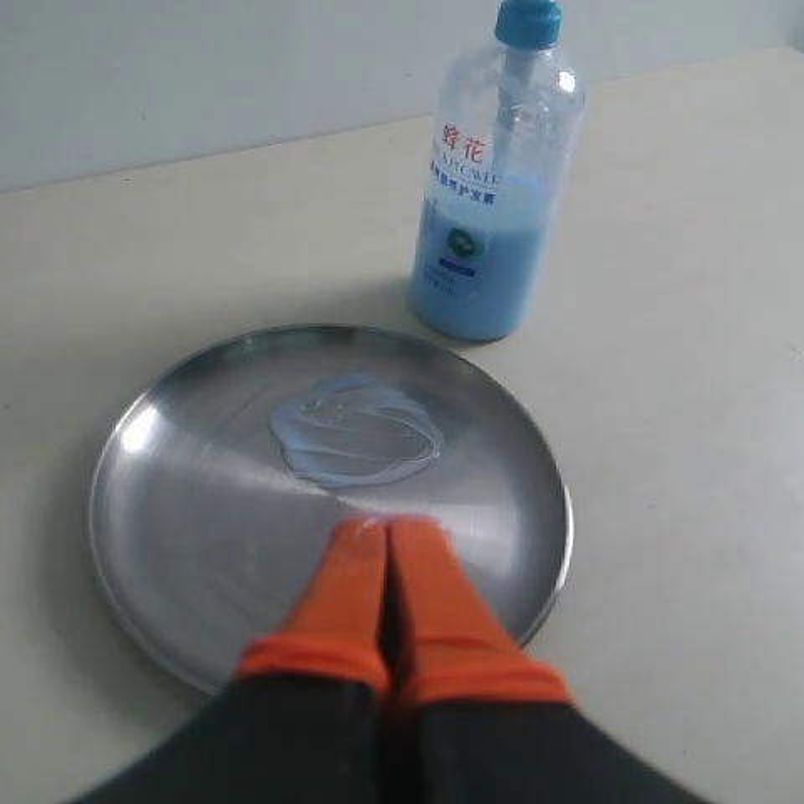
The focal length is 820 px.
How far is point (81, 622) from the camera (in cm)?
39.5
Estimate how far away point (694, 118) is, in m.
0.848
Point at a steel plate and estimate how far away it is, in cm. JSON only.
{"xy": [208, 531], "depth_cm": 43.7}
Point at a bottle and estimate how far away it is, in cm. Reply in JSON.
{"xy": [513, 99], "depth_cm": 45.7}
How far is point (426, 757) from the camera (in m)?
0.070
